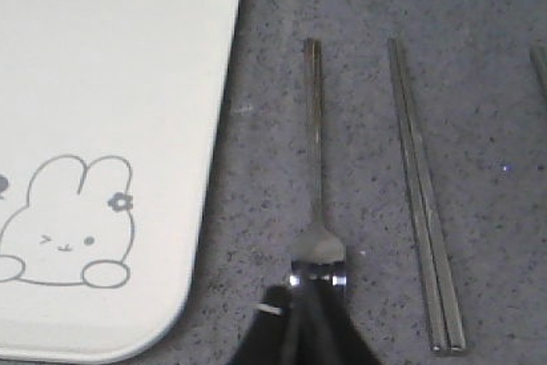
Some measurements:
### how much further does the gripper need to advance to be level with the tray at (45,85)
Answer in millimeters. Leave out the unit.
250

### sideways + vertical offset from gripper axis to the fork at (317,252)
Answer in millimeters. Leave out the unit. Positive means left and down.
[-9, 72]

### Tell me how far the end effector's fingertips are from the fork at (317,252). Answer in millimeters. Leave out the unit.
174

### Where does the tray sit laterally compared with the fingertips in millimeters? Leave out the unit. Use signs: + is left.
137

